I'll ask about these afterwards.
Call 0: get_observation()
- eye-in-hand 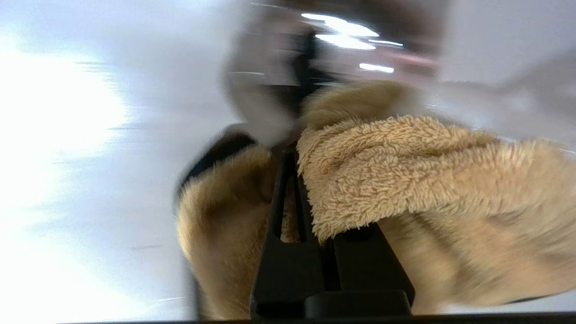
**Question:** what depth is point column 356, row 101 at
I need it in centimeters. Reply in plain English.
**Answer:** The camera sees point column 356, row 101 at a depth of 11.5 cm.

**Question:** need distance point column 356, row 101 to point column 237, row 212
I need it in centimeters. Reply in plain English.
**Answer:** The Euclidean distance from point column 356, row 101 to point column 237, row 212 measures 6.4 cm.

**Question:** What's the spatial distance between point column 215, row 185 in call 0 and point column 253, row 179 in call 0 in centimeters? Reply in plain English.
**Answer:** Point column 215, row 185 in call 0 and point column 253, row 179 in call 0 are 1.5 cm apart.

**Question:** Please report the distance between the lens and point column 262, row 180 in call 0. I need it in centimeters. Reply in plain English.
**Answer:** Point column 262, row 180 in call 0 lies at roughly 11.8 cm from the camera.

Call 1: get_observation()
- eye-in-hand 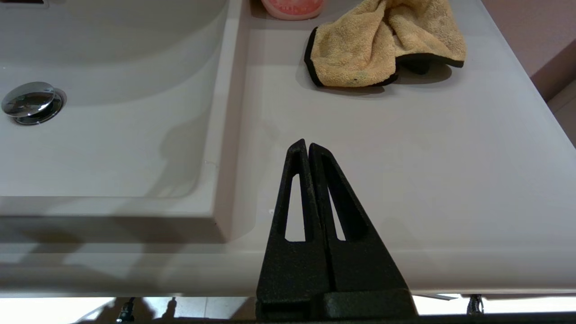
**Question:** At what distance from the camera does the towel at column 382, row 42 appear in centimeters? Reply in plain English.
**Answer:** From the look of it, the towel at column 382, row 42 is 33.4 cm from the camera.

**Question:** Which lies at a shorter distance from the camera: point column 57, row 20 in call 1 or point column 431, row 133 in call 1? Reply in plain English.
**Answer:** Weighing point column 57, row 20 in call 1 against point column 431, row 133 in call 1 for camera distance, the nearer is point column 431, row 133 in call 1.

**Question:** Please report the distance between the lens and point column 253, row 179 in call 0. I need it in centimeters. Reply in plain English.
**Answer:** The range from the camera to point column 253, row 179 in call 0 is 11.6 cm.

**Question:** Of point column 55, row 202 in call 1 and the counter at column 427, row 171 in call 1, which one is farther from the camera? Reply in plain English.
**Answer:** Given the counter at column 427, row 171 in call 1 and point column 55, row 202 in call 1, the farther one from the lens is the counter at column 427, row 171 in call 1.

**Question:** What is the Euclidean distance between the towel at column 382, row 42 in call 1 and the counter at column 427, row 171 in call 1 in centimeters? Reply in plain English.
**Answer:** The Euclidean distance from the towel at column 382, row 42 in call 1 to the counter at column 427, row 171 in call 1 measures 15.5 cm.

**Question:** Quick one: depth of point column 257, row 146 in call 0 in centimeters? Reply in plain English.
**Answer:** The depth of point column 257, row 146 in call 0 is 11.7 cm.

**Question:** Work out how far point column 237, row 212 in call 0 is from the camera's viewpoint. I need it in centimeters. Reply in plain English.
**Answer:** From the look of it, point column 237, row 212 in call 0 is 11.3 cm from the camera.

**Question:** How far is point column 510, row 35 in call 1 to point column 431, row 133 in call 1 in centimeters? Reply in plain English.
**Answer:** Measured in 3D, the distance from point column 510, row 35 in call 1 to point column 431, row 133 in call 1 is 41.7 cm.

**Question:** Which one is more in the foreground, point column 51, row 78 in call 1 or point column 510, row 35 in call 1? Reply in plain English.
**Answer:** Comparing how far point column 51, row 78 in call 1 and point column 510, row 35 in call 1 are from the camera, the nearer is point column 51, row 78 in call 1.

